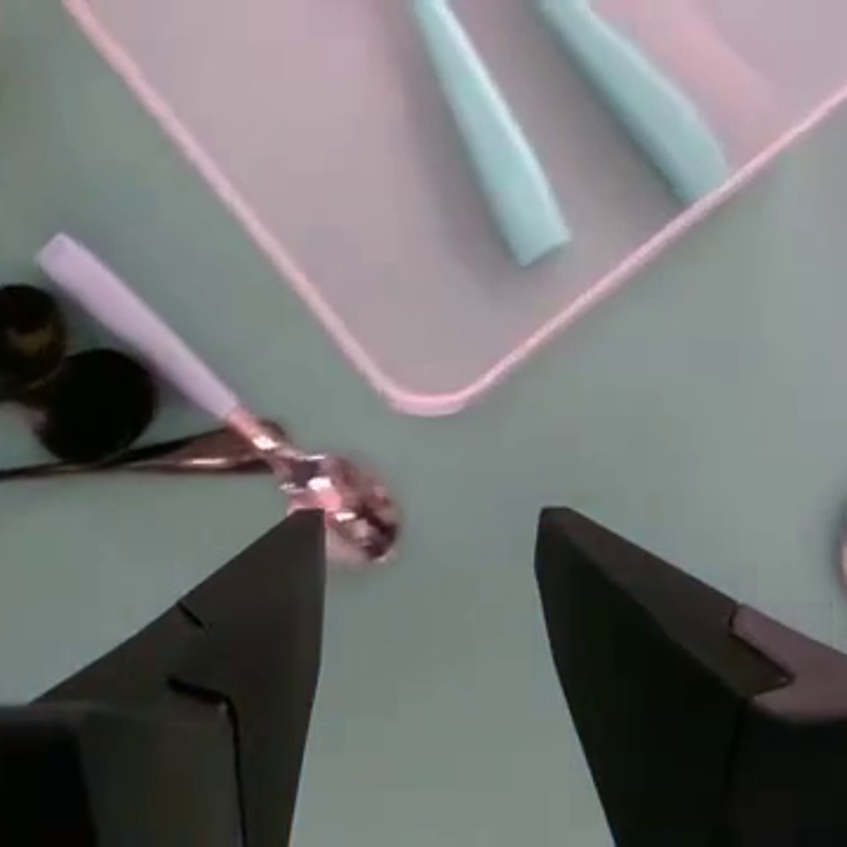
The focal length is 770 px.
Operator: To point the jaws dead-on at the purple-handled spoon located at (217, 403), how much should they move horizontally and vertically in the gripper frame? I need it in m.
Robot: Move 0.064 m left and 0.025 m down.
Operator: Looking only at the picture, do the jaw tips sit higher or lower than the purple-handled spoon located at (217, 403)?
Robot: The jaw tips are lower in the picture.
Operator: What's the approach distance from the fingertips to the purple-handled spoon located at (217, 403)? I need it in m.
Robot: 0.139 m more.
